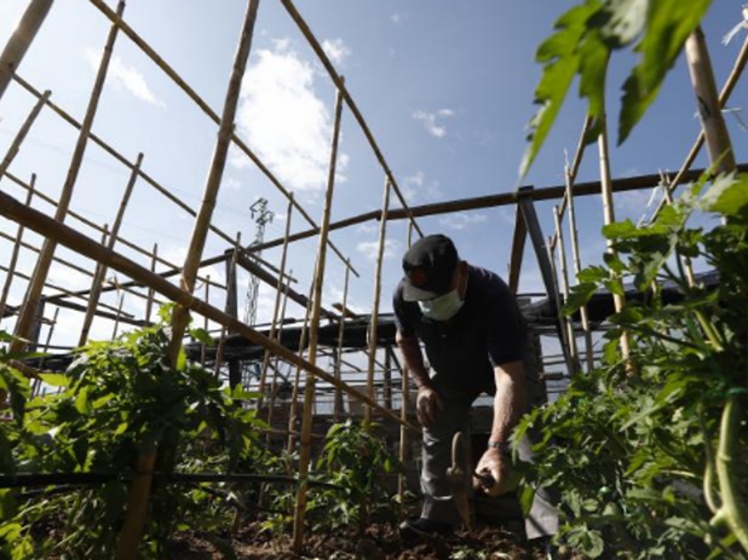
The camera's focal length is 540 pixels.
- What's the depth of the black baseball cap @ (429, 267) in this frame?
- 202.0 cm
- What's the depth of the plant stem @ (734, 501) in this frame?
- 70.7 cm
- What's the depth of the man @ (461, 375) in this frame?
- 238.6 cm
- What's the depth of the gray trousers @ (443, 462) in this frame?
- 242.2 cm
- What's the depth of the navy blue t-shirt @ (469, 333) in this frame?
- 225.9 cm
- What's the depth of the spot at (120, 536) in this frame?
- 112.7 cm
